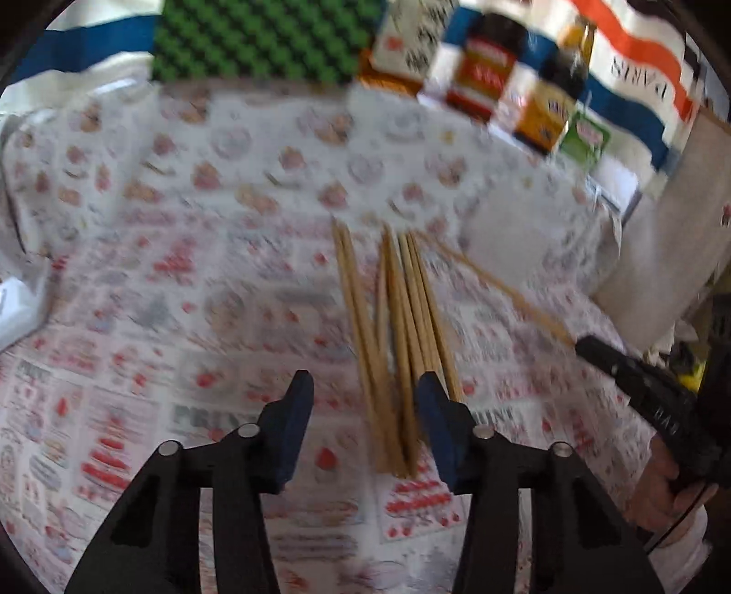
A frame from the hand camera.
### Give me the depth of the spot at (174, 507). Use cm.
It's about 4.3cm away.

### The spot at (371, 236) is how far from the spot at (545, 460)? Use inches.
Around 10.3in.

